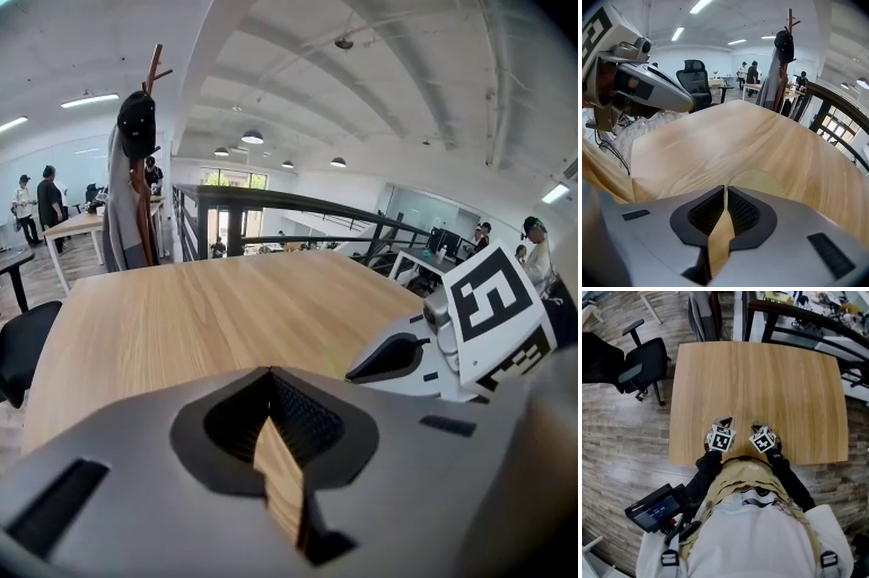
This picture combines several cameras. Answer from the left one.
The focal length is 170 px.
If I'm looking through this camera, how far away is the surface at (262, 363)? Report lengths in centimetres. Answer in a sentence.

From the viewpoint of this photo, the surface at (262, 363) is 28.6 cm away.

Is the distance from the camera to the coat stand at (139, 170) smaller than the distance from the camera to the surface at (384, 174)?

Yes.

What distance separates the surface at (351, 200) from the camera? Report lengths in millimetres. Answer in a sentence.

From the viewpoint of this photo, the surface at (351, 200) is 5326 mm away.

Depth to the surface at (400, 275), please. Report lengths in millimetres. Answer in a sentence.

The camera is separated from the surface at (400, 275) by 2763 mm.

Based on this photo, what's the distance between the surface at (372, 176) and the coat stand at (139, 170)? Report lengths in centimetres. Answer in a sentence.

From the surface at (372, 176) to the coat stand at (139, 170) it is 618.4 cm.

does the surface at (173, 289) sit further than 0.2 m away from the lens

Yes.

